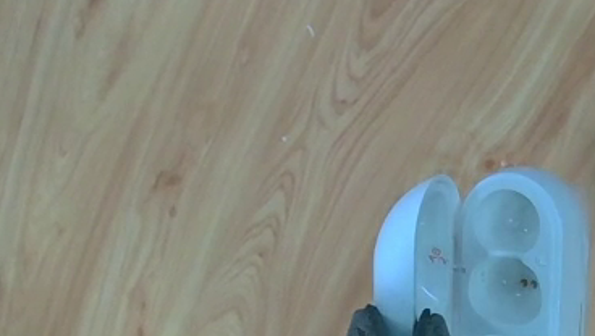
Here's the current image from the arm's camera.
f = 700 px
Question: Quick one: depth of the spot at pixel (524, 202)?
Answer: Roughly 143 millimetres.

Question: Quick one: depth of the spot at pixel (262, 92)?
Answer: Roughly 434 millimetres.

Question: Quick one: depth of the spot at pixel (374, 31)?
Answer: Roughly 390 millimetres.

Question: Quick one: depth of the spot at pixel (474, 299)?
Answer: Roughly 146 millimetres.

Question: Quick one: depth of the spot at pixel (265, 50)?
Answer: Roughly 430 millimetres.

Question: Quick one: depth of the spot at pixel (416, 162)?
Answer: Roughly 381 millimetres.

